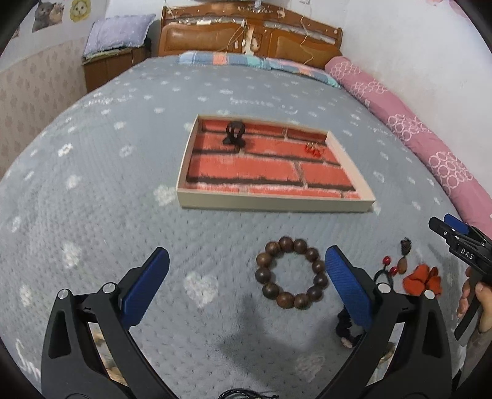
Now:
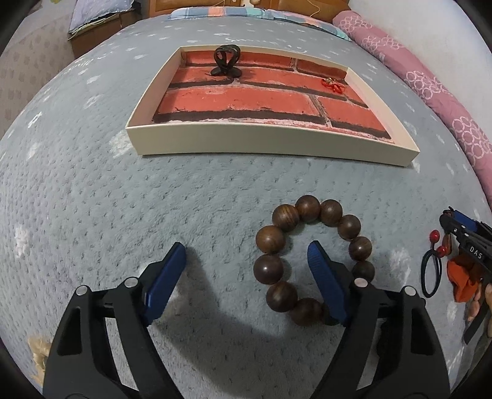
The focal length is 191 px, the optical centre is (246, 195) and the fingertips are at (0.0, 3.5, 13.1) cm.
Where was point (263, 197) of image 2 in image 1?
[260, 236]
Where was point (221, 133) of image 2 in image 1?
[236, 199]
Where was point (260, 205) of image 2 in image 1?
[258, 241]
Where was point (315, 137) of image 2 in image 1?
[292, 201]
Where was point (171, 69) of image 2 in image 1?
[193, 136]
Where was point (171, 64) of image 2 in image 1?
[193, 133]
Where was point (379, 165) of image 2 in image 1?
[341, 214]
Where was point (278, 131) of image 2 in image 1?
[269, 198]
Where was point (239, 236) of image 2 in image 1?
[247, 258]
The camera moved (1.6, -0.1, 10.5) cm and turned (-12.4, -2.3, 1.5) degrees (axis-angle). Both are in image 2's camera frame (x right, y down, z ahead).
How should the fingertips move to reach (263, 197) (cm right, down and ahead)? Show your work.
Same point in image 1: (260, 236)
Lens distortion: small
With the camera's turn undone = (260, 236) rotated by (12.4, 2.3, -1.5) degrees = (268, 194)
Shift in x = 268 − 263 = 5 px, too small to triangulate
Estimated depth ≈ 14.6 cm
Right of the camera = (x − centre x) × depth ÷ focal length = (263 − 246) × 14.6 ÷ 191 = 1.3 cm
Down from the camera = (y − centre y) × depth ÷ focal length = (197 − 195) × 14.6 ÷ 191 = 0.2 cm
Offset = (right, down, depth) − fingertips = (1.3, 0.2, 14.6) − (0.0, 3.5, 13.1) = (1.3, -3.3, 1.5) cm
Would the fingertips close on that exact spot? no
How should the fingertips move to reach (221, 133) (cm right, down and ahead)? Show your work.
Same point in image 1: (236, 199)
Lens distortion: too large to triangulate
Estimated depth ≈ 14.3 cm
Right of the camera ≈ -2.0 cm
Down from the camera ≈ -4.8 cm
Offset = (right, down, depth) − fingertips = (-2.0, -4.8, 14.3) − (0.0, 3.5, 13.1) = (-2.0, -8.3, 1.2) cm
Would the fingertips close on that exact spot? no
